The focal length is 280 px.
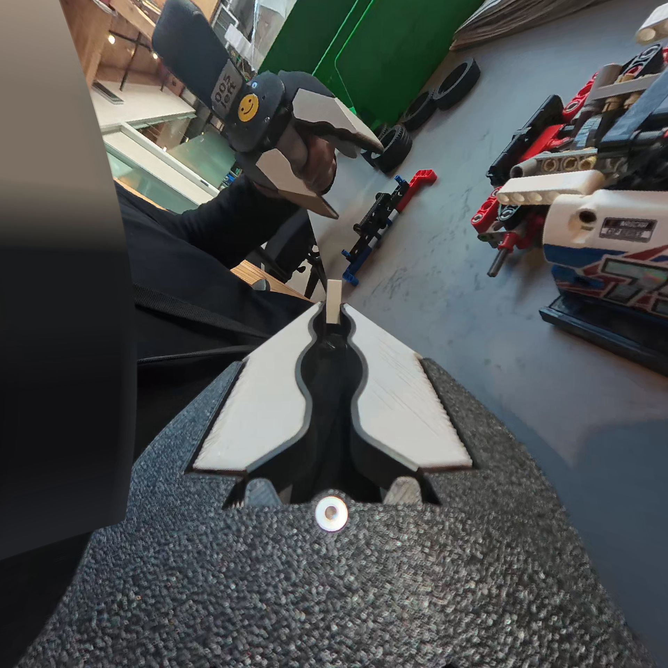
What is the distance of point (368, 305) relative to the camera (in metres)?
0.24

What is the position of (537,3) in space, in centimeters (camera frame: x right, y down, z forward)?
(15.8, -25.7, 21.8)

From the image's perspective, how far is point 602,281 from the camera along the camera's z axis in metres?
0.10

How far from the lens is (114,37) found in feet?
14.35

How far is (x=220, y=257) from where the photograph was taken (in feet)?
1.43

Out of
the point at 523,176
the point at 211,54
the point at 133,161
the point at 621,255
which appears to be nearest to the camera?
the point at 621,255

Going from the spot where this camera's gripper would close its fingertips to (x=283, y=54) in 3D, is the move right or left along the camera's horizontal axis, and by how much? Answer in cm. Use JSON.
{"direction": "left", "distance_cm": 10.3}

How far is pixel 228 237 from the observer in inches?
16.33

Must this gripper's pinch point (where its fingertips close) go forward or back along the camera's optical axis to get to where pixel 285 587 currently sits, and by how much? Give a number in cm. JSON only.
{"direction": "back", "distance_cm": 11.0}

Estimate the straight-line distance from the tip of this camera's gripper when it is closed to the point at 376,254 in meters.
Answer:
0.13

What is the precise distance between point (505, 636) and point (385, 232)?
27.1 centimetres

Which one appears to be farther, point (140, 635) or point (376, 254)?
point (376, 254)

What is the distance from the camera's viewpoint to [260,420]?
7.4 centimetres

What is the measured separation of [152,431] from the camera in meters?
0.19

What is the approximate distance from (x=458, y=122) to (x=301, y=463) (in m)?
0.32

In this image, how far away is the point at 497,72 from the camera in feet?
0.81

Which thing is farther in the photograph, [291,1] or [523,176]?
[291,1]

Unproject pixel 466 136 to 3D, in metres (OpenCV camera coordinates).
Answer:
(0.113, -0.169, 0.240)

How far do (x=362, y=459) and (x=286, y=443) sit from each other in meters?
0.02

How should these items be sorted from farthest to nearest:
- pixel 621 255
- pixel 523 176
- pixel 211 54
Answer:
pixel 211 54 → pixel 523 176 → pixel 621 255

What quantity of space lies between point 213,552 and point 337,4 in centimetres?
82.3

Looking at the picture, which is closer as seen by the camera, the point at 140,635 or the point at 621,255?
the point at 140,635

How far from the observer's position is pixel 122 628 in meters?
0.04

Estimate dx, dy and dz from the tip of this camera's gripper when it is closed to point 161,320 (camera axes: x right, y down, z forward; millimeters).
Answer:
(-144, 3, 81)

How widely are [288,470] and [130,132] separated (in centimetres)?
586.8

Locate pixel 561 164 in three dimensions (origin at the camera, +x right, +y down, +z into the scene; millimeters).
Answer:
(95, -71, 117)

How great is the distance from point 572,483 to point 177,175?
5626mm
